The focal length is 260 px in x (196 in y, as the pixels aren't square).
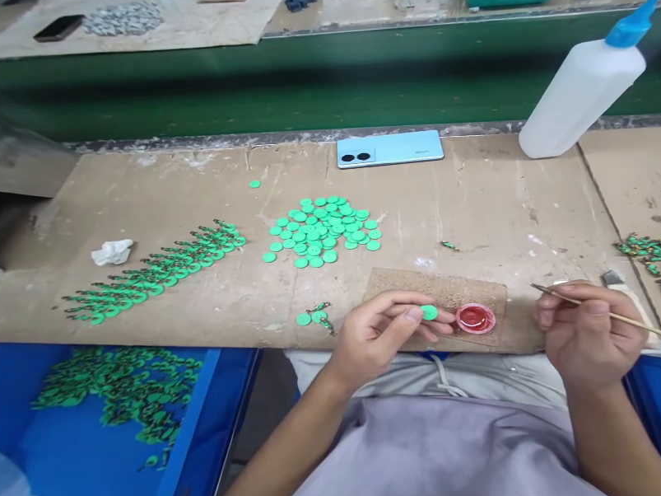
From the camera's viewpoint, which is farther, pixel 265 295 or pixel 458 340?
pixel 265 295

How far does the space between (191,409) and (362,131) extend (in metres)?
0.61

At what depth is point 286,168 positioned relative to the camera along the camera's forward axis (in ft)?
1.40

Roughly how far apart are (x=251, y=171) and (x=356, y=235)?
0.762 feet

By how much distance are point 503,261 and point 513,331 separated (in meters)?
0.10

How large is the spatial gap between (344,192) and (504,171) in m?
0.24

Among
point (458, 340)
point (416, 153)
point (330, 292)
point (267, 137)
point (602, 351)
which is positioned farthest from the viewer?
point (267, 137)

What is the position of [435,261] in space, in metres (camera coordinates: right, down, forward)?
(0.131, 0.022, 0.311)

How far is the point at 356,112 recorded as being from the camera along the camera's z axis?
1.477 ft

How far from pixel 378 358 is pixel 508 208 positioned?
0.942ft

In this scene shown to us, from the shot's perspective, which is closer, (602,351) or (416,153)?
(602,351)

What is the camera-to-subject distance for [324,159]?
418 millimetres

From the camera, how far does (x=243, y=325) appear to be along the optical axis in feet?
1.15

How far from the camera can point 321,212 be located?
37.5 centimetres

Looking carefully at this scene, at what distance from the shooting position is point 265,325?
13.43 inches

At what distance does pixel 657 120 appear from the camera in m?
0.30

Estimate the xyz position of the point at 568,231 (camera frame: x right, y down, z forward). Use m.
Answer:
(0.300, -0.027, 0.278)

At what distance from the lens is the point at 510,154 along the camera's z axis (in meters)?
0.34

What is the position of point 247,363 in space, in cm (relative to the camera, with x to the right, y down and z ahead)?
(-14.8, 28.5, 54.3)

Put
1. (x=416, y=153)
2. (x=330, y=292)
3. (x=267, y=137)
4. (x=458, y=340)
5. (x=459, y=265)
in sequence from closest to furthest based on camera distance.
(x=458, y=340) < (x=459, y=265) < (x=330, y=292) < (x=416, y=153) < (x=267, y=137)

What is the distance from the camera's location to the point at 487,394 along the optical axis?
339mm

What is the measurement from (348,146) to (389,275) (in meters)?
0.27
